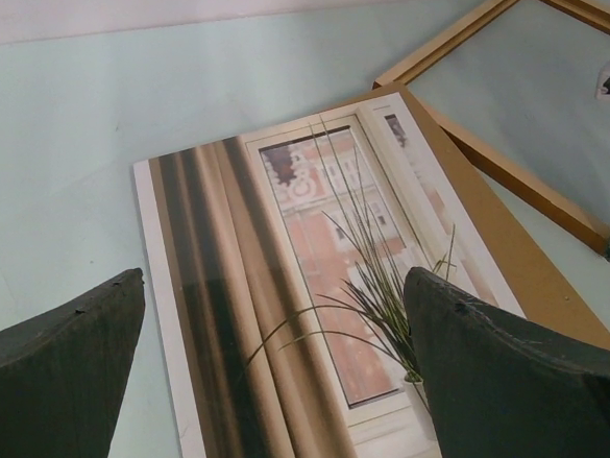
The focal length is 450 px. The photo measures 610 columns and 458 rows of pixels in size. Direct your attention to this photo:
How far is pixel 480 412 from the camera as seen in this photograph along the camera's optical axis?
97 mm

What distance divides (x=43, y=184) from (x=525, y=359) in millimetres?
487

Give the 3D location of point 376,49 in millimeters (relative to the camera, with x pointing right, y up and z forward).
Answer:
(90, 229, 573)

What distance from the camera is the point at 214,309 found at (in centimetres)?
38.9

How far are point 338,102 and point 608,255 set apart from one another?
0.309m

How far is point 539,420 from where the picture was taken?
0.076 m

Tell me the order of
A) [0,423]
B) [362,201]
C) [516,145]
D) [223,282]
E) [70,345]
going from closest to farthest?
1. [0,423]
2. [70,345]
3. [223,282]
4. [362,201]
5. [516,145]

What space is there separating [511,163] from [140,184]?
382 millimetres

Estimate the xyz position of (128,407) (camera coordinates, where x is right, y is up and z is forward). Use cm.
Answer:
(-14.0, -14.1, 34.6)

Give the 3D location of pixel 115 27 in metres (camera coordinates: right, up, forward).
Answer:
(-0.248, 0.263, 0.564)

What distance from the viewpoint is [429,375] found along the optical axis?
12.9 centimetres

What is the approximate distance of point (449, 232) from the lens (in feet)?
1.443

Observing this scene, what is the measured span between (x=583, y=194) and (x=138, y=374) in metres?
0.464

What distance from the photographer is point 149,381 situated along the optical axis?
356 millimetres

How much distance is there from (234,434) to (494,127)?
0.419m

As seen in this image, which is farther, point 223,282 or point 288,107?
point 288,107

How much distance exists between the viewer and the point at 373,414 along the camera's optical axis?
13.88 inches

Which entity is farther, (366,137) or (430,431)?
(366,137)

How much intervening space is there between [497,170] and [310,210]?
19.9 centimetres

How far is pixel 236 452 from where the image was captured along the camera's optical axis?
0.334m

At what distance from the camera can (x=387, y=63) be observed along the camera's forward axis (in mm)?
562

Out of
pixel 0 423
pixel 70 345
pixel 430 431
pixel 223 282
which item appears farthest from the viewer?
pixel 223 282
